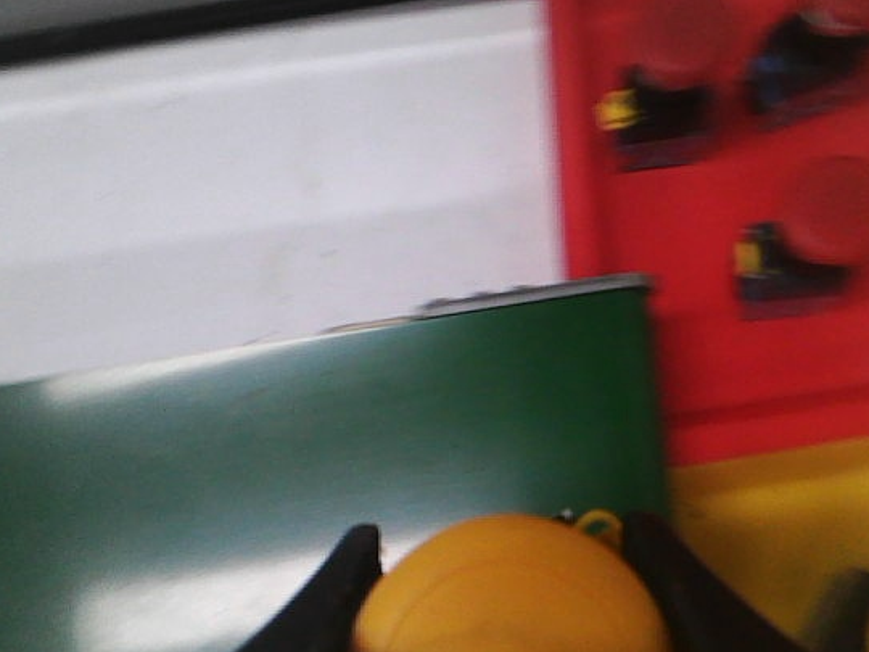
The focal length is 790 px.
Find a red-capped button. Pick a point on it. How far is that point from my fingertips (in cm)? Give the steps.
Where the fingertips would meet: pixel (510, 580), depth ≈ 11.7 cm
Red-capped button: pixel (839, 218), depth ≈ 25.0 cm
Ahead = object depth - fingertip depth = 25.0 - 11.7 = 13.3 cm
Right of the fingertips ≈ 10.4 cm
Down from the fingertips ≈ -7.9 cm
Total distance = sqrt(ahead^2 + right^2 + down^2) = sqrt(13.3^2 + 10.4^2 + (-7.9)^2) = 18.6 cm
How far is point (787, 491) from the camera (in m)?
0.302
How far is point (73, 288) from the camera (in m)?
0.346
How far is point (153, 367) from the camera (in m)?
0.260
